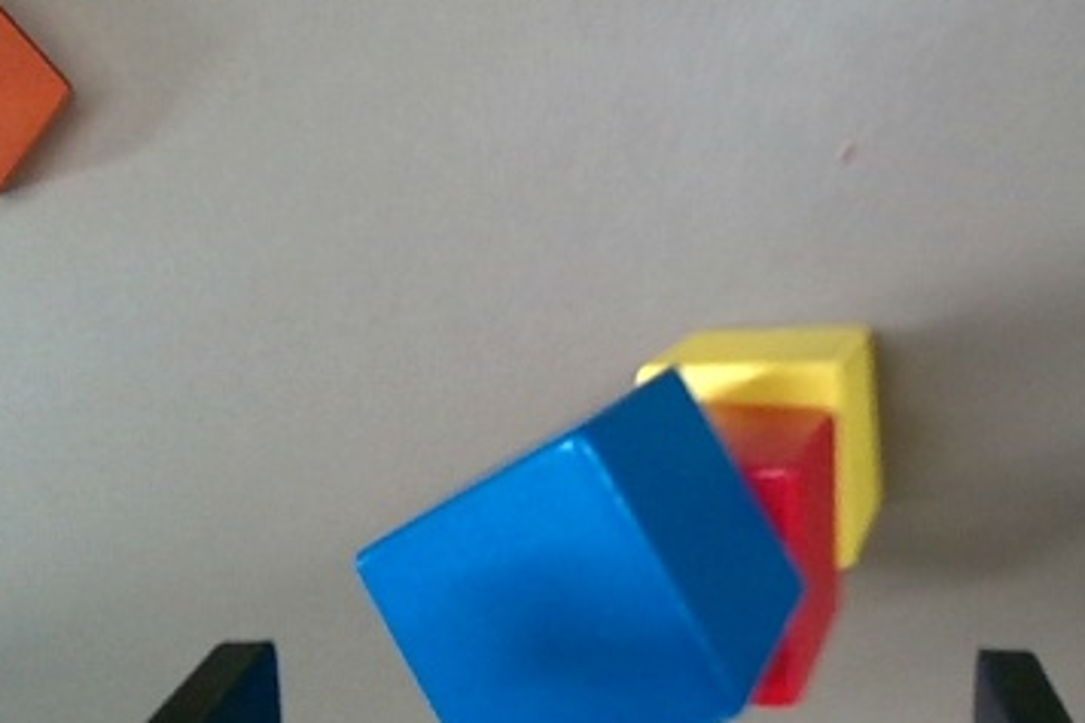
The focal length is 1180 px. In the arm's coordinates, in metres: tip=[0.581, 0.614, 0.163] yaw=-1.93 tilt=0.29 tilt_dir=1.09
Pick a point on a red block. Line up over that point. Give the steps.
Red block: pixel (781, 446)
Where the gripper would land: (659, 657)
Offset right in the image: about 0.004 m
Offset up in the image: about 0.017 m
Image right, in the arm's axes = (cos(yaw), sin(yaw)) = (cos(-1.93), sin(-1.93)) = (-0.352, -0.936)
Image up, in the arm's axes = (-sin(yaw), cos(yaw)) = (0.936, -0.352)
Move = offset right * image right + offset up * image up = 0.004 * (-0.352, -0.936) + 0.017 * (0.936, -0.352) = (0.015, -0.010) m
Goal = tip + move = (0.581, 0.614) + (0.015, -0.010) = (0.596, 0.604) m
Distance to move = sqrt(0.015^2 + (-0.010)^2) = 0.018 m
Lined up already (within 0.02 m)? 0.018 < 0.02, so yes
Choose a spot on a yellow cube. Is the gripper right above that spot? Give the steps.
Yellow cube: pixel (815, 367)
Where the gripper would land: (659, 657)
Offset right in the image: about 0.003 m
Offset up in the image: about 0.024 m
Image right, in the arm's axes = (cos(yaw), sin(yaw)) = (cos(-1.93), sin(-1.93)) = (-0.352, -0.936)
Image up, in the arm's axes = (-sin(yaw), cos(yaw)) = (0.936, -0.352)
Move = offset right * image right + offset up * image up = 0.003 * (-0.352, -0.936) + 0.024 * (0.936, -0.352) = (0.021, -0.011) m
Goal = tip + move = (0.581, 0.614) + (0.021, -0.011) = (0.602, 0.603) m
Distance to move = sqrt(0.021^2 + (-0.011)^2) = 0.024 m
Lined up (within 0.02 m)? 0.024 >= 0.02, so no
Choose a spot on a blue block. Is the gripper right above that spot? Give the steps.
Blue block: pixel (583, 611)
Where the gripper would land: (659, 657)
Offset right in the image: about -0.012 m
Offset up in the image: about 0.006 m
Image right, in the arm's axes = (cos(yaw), sin(yaw)) = (cos(-1.93), sin(-1.93)) = (-0.352, -0.936)
Image up, in the arm's axes = (-sin(yaw), cos(yaw)) = (0.936, -0.352)
Move = offset right * image right + offset up * image up = -0.012 * (-0.352, -0.936) + 0.006 * (0.936, -0.352) = (0.010, 0.009) m
Goal = tip + move = (0.581, 0.614) + (0.010, 0.009) = (0.591, 0.623) m
Distance to move = sqrt(0.010^2 + 0.009^2) = 0.013 m
Lined up (within 0.02 m)? 0.013 < 0.02, so yes
